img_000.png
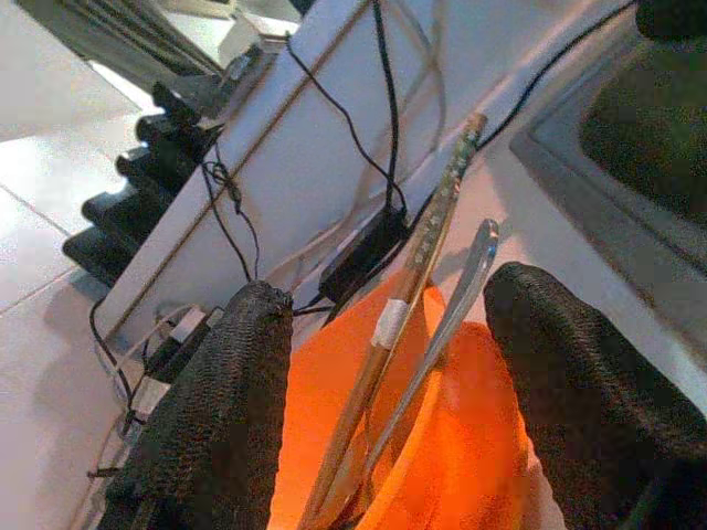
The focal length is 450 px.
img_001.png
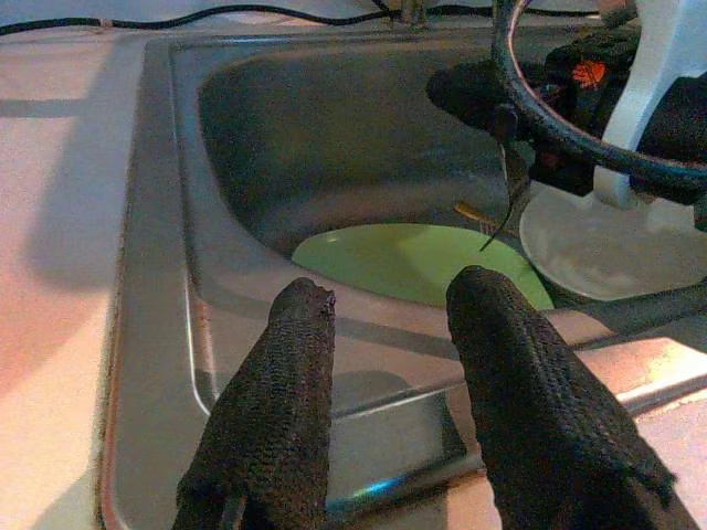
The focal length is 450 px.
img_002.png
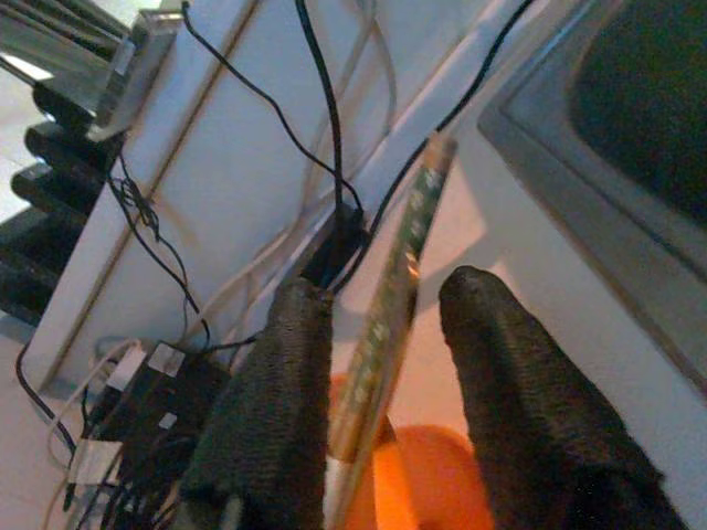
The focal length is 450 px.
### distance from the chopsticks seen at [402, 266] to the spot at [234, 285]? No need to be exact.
43 cm or so.

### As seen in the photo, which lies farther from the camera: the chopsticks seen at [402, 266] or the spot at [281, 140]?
Probably the spot at [281, 140].

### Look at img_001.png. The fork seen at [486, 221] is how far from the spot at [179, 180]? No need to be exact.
I'd say 38 cm.

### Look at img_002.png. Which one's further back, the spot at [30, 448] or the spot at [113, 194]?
Farther: the spot at [30, 448]

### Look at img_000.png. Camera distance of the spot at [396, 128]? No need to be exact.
About 44 cm.

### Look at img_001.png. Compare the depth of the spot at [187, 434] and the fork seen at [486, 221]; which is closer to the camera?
Going with the spot at [187, 434].

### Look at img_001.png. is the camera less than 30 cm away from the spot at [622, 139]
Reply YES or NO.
YES.

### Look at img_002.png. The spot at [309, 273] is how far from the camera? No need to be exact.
44 cm.

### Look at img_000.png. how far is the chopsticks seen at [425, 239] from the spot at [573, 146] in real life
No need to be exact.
Roughly 20 cm in a straight line.

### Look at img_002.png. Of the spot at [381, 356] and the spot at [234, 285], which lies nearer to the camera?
The spot at [381, 356] is closest.

